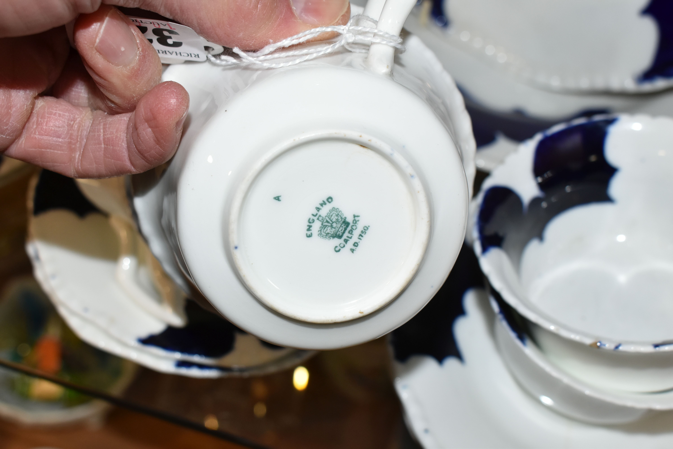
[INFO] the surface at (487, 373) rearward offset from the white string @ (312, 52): 9.7 cm
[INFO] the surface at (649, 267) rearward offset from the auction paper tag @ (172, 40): 10.0 cm
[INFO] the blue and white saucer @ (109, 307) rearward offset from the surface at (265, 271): 11.2 cm
